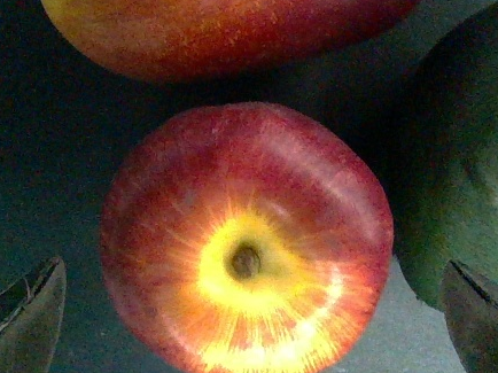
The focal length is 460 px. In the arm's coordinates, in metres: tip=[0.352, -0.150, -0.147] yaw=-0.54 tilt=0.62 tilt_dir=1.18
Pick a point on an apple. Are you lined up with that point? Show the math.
Apple: pixel (247, 246)
Going straight down, the gripper lands at: (250, 274)
Offset right in the picture ≈ -0.001 m
Offset up in the picture ≈ 0.006 m
Picture right, in the arm's axes = (cos(yaw), sin(yaw)) = (cos(-0.54), sin(-0.54)) = (0.858, -0.514)
Picture up, in the arm's axes = (-sin(yaw), cos(yaw)) = (0.514, 0.858)
Move = offset right × picture right + offset up × picture up = -0.001 × (0.858, -0.514) + 0.006 × (0.514, 0.858) = (0.002, 0.006) m
Goal = tip + move = (0.352, -0.150) + (0.002, 0.006) = (0.354, -0.144) m
Length of the move = √(0.002² + 0.006²) = 0.006 m
Lined up (within 0.02 m)? 0.006 < 0.02, so yes
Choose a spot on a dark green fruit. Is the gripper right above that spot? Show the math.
Dark green fruit: pixel (497, 145)
Going straight down, the gripper lands at: (250, 274)
Offset right in the picture ≈ 0.060 m
Offset up in the picture ≈ 0.031 m
Picture right, in the arm's axes = (cos(yaw), sin(yaw)) = (cos(-0.54), sin(-0.54)) = (0.858, -0.514)
Picture up, in the arm's axes = (-sin(yaw), cos(yaw)) = (0.514, 0.858)
Move = offset right × picture right + offset up × picture up = 0.060 × (0.858, -0.514) + 0.031 × (0.514, 0.858) = (0.067, -0.004) m
Goal = tip + move = (0.352, -0.150) + (0.067, -0.004) = (0.419, -0.154) m
Length of the move = √(0.067² + (-0.004)²) = 0.067 m
Lined up (within 0.02 m)? 0.067 ≥ 0.02, so no
